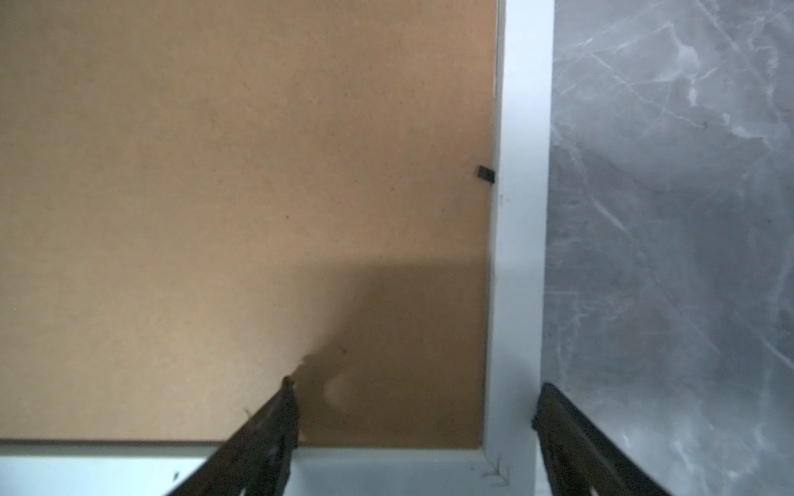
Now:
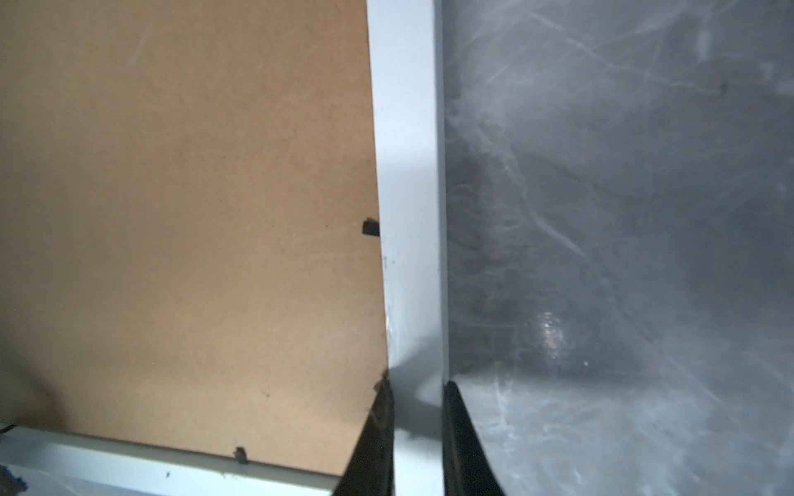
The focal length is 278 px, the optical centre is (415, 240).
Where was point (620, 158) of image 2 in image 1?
[649, 162]
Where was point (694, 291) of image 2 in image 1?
[698, 263]
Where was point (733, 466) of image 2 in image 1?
[734, 411]
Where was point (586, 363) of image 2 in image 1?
[630, 326]
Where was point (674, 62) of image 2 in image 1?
[677, 103]
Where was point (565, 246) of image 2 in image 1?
[614, 224]
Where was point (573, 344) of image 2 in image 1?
[620, 308]
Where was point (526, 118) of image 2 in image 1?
[587, 124]
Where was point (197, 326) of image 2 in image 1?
[266, 280]
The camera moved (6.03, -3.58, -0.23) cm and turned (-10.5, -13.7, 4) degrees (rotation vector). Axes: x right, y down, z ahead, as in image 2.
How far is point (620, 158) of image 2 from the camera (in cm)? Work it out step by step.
Match in image 1: (649, 162)
Lens distortion: small
Without the rotation = (649, 162) rotated by (10.5, 13.7, -4) degrees = (818, 41)
Parallax in x = 818 - 620 = 198 px
Pixels from centre = 818 - 415 = 403 px
Depth = (focal length * move right - pixels from centre * move ahead) / parallax = (278 * 6.03 - 403 * (-0.23)) / 198 = (1676.34 - (-92.69)) / 198 = 1769.03 / 198 = 8.9 cm
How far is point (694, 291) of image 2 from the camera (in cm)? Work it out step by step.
Match in image 1: (698, 263)
Lens distortion: small
Without the rotation = (698, 263) rotated by (10.5, 13.7, -4) degrees = (885, 180)
Parallax in x = 885 - 694 = 191 px
Pixels from centre = 885 - 415 = 470 px
Depth = (focal length * move right - pixels from centre * move ahead) / parallax = (278 * 6.03 - 470 * (-0.23)) / 191 = (1676.34 - (-108.1)) / 191 = 1784.44 / 191 = 9.3 cm
